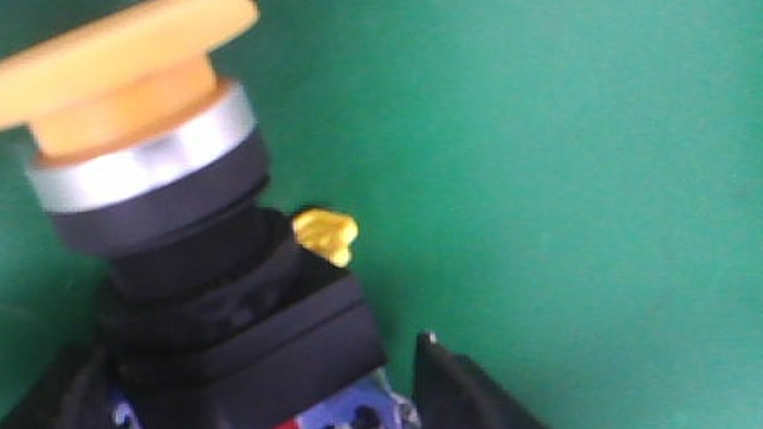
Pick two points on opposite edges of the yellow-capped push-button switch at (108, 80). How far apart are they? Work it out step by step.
Physical size ≈ 1.4 cm
Opposite edges: (87, 26), (134, 143)
Size in pixels = √((134 - 87)² + (143 - 26)²) = 126 px
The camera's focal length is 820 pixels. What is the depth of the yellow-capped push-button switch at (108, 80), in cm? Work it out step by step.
Depth = focal length · physical size / size in pixels = 820 · 1.4 / 126 = 9.1 cm
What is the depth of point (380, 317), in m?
0.129
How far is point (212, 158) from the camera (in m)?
0.096
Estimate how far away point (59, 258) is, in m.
0.115
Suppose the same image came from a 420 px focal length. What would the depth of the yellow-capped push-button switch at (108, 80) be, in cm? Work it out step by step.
Depth = focal length · physical size / size in pixels = 420 · 1.4 / 126 = 4.7 cm
